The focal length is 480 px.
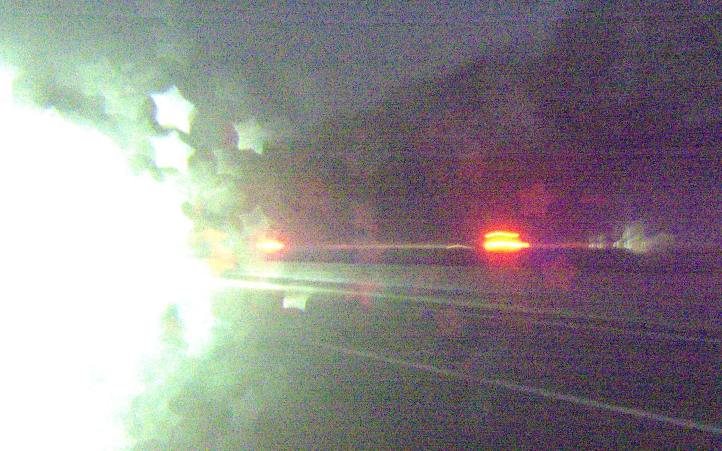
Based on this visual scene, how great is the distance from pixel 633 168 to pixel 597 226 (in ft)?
40.1

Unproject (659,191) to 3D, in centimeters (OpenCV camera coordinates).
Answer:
(2228, -247, 3439)

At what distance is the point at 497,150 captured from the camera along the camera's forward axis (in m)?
49.8

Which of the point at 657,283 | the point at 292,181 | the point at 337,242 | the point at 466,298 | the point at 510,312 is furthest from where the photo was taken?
the point at 292,181

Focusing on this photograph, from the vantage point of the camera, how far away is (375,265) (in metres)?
14.0

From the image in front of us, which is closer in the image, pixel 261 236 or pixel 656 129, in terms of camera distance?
pixel 656 129

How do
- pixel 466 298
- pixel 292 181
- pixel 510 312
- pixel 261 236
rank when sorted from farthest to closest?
1. pixel 292 181
2. pixel 261 236
3. pixel 466 298
4. pixel 510 312

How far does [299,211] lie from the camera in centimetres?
6471

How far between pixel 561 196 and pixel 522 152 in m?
12.9

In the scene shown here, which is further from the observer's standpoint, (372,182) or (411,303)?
(372,182)

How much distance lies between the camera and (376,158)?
252ft

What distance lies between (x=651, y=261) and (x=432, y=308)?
4.83 meters

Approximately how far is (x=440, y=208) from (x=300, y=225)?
2663 cm

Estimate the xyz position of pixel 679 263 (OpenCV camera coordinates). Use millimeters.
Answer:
(5853, 685, 8402)

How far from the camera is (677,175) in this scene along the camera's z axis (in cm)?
3339

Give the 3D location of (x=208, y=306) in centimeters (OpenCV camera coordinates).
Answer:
(-383, 199, 1229)

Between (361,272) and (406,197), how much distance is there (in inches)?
1651

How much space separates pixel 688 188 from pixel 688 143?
15402 mm

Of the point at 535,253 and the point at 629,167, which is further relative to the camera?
the point at 629,167

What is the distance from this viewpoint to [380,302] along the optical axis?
13.0 m

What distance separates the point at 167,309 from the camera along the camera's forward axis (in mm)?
11782

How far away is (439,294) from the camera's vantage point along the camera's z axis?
39.2ft

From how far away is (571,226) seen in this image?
38.8 metres
